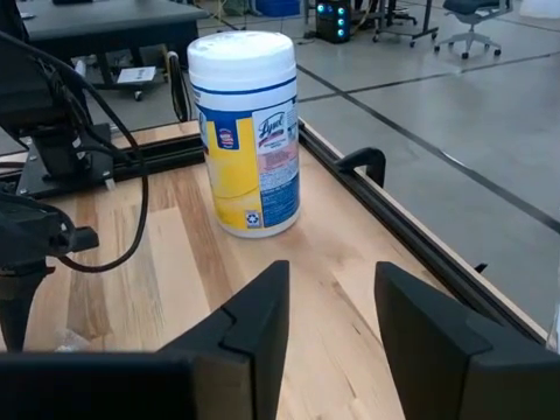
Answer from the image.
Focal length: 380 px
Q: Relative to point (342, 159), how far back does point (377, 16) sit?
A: 13.2 ft
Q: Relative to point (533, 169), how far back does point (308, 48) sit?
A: 7.4 ft
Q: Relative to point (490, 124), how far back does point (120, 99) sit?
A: 2.4 ft
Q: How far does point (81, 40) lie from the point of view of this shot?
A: 3.1 ft
